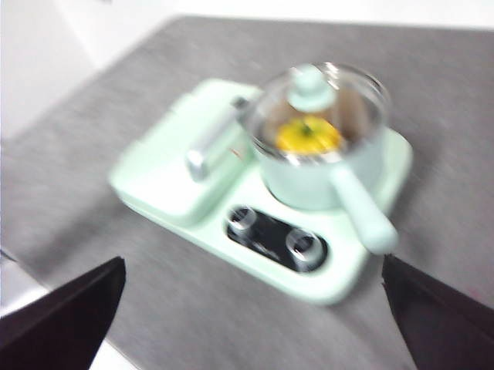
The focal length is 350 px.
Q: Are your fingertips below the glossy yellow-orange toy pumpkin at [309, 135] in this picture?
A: yep
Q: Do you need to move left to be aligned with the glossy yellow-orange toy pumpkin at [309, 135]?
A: nope
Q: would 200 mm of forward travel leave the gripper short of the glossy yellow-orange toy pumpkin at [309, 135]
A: yep
